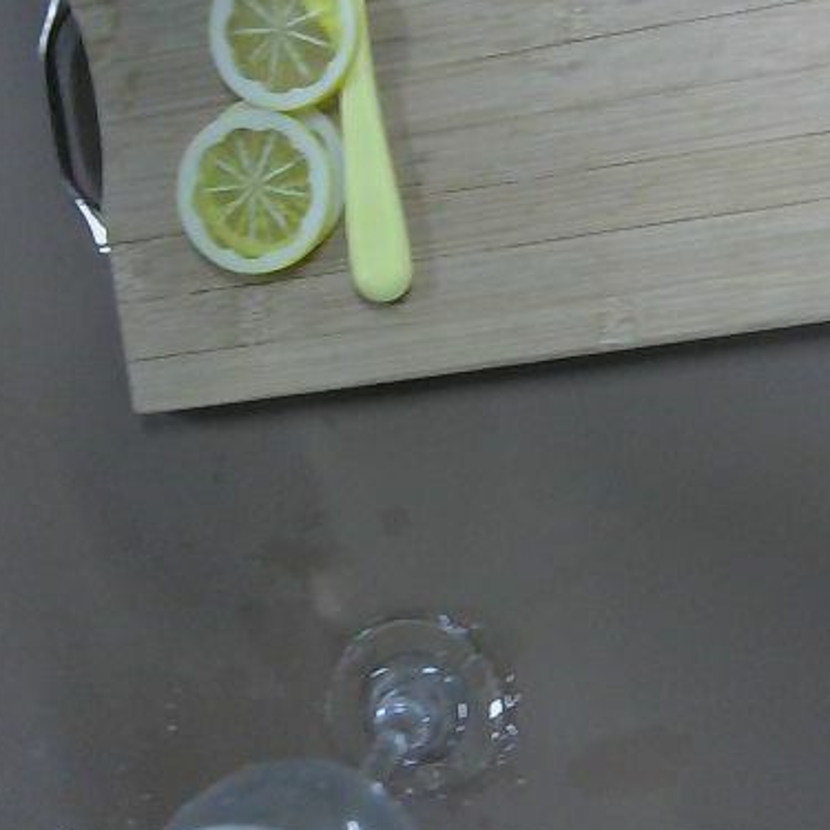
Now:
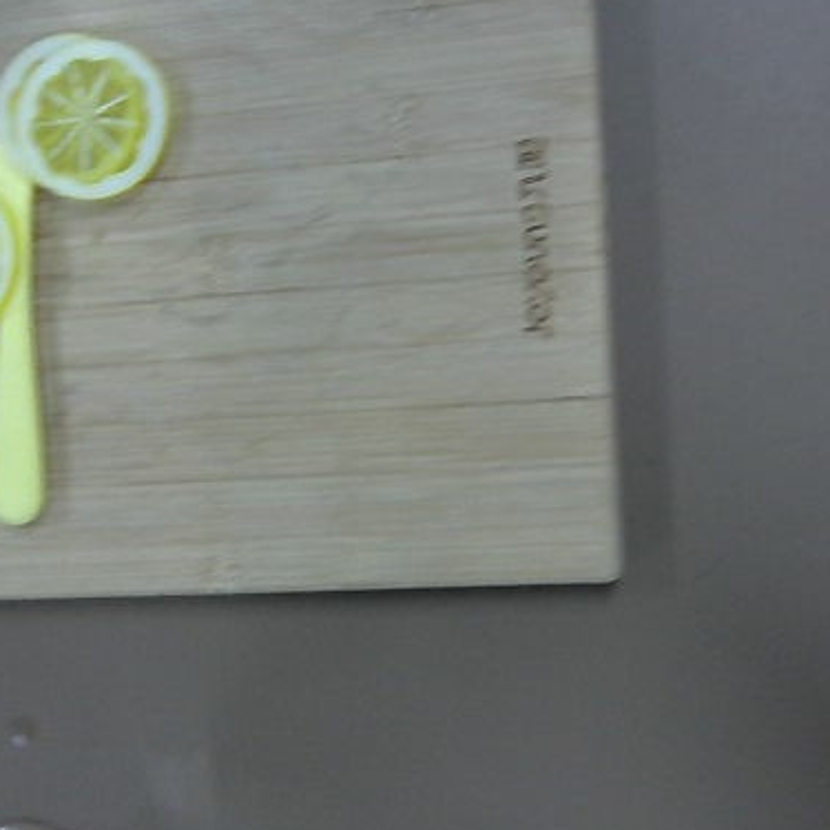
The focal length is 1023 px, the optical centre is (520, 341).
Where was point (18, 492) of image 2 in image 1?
[386, 266]
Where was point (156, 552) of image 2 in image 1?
[536, 315]
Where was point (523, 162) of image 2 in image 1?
out of view
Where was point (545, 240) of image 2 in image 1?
out of view
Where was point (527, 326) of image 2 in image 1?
out of view
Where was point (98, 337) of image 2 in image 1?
[449, 99]
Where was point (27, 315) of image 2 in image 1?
[372, 81]
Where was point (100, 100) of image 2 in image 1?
out of view
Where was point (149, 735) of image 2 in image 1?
[531, 509]
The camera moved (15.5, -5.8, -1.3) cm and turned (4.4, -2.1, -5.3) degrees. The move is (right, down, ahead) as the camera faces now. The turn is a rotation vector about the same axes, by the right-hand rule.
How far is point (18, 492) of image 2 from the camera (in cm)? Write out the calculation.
In image 1: (386, 266)
Lens distortion: small
With the camera's turn undone = (386, 266) rotated by (-4.4, 2.1, 5.3) degrees = (428, 334)
Disparity in x = 428 - 18 = 410 px
Pixels from centre = 428 - 520 = -92 px
Depth = (focal length × move right - pixels from centre × move ahead) / disparity = (1023 × 15.5 - (-92) × (-1.3)) / 410 = (15856.5 - 119.6) / 410 = 15736.9 / 410 = 38.4 cm
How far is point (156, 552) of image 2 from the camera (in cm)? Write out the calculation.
In image 1: (536, 315)
Lens distortion: small
With the camera's turn undone = (536, 315) rotated by (-4.4, 2.1, 5.3) degrees = (572, 397)
Disparity in x = 572 - 156 = 416 px
Pixels from centre = 572 - 520 = 52 px
Depth = (focal length × move right - pixels from centre × move ahead) / disparity = (1023 × 15.5 - 52 × (-1.3)) / 416 = (15856.5 - (-67.6)) / 416 = 15924.1 / 416 = 38.3 cm
